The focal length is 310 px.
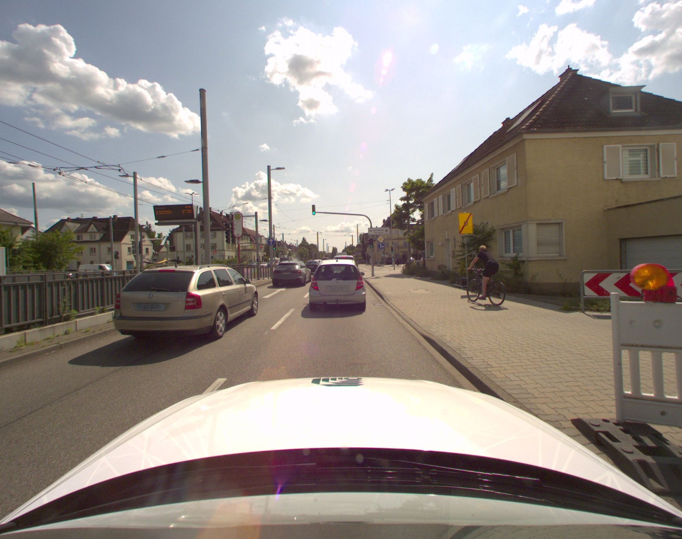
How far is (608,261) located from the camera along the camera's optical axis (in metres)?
12.3

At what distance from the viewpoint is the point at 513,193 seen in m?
13.1

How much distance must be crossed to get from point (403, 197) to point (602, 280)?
23.2 metres

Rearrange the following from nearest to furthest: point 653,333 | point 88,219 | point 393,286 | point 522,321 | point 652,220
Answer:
point 653,333 → point 522,321 → point 652,220 → point 393,286 → point 88,219

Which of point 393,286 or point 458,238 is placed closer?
point 393,286

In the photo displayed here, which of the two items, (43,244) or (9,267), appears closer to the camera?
(9,267)

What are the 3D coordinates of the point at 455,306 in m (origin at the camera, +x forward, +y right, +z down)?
(9.26, 3.35, 1.06)

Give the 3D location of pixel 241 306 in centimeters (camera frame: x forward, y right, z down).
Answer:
(758, -247, 88)

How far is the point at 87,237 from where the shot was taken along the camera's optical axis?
6770cm

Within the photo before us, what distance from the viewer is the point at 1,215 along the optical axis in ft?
95.1

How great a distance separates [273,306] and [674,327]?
9.42m

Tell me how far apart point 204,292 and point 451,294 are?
913cm

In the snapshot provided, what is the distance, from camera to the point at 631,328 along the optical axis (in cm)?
257

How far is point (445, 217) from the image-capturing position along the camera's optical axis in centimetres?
2056

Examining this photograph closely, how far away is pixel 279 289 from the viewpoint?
16.5 meters

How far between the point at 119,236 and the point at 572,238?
8101cm

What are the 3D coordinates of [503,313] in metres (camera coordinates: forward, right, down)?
(7.76, 3.96, 1.05)

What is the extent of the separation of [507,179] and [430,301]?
678 centimetres

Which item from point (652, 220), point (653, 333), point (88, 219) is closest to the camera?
point (653, 333)

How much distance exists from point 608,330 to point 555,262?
456 inches

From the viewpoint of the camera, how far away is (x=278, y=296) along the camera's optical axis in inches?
527

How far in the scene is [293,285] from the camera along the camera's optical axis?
1856 centimetres

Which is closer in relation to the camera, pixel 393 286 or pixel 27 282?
pixel 27 282
